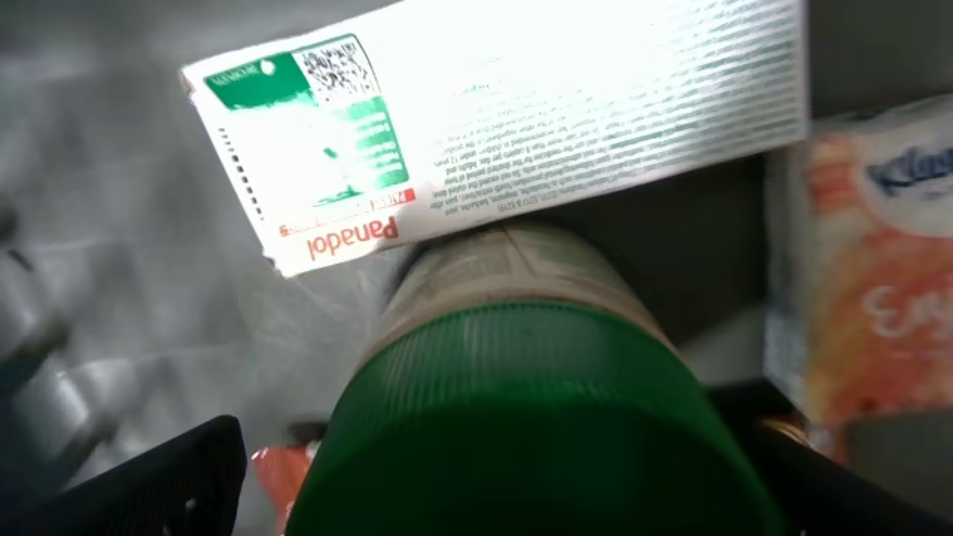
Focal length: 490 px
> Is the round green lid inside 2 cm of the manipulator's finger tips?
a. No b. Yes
a. No
